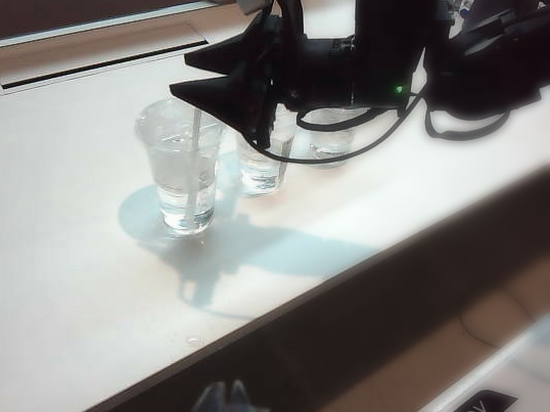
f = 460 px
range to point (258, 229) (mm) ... 601
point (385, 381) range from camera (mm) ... 1262
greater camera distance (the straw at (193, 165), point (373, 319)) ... point (373, 319)
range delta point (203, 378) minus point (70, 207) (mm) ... 613
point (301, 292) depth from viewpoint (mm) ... 540
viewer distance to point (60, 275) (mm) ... 527
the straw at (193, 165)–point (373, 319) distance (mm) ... 1048
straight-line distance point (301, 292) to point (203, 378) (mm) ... 790
